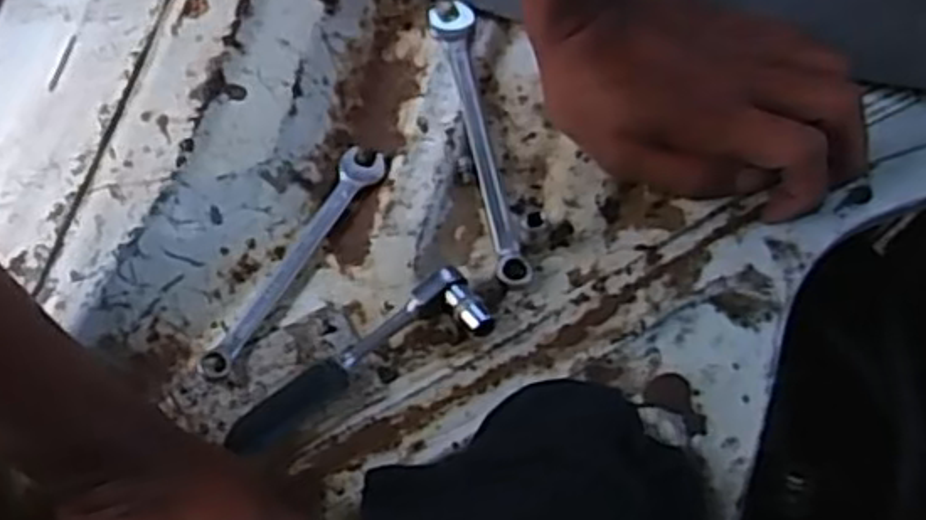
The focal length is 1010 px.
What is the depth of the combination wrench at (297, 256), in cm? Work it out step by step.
Edges: (375, 150), (201, 370)
True size parallel to the image plane ≈ 13.6 cm
Size in pixels = √((375 − 201)² + (370 − 150)²) = 280 px
Depth = focal length × true size ÷ size in pixels = 1010 × 13.6 ÷ 280 = 49.1 cm
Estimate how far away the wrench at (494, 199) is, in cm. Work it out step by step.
Edges: (446, 0), (524, 284)
True size parallel to the image plane ≈ 14.7 cm
Size in pixels = √((524 − 446)² + (284 − 0)²) = 295 px
Depth = focal length × true size ÷ size in pixels = 1010 × 14.7 ÷ 295 = 50.3 cm
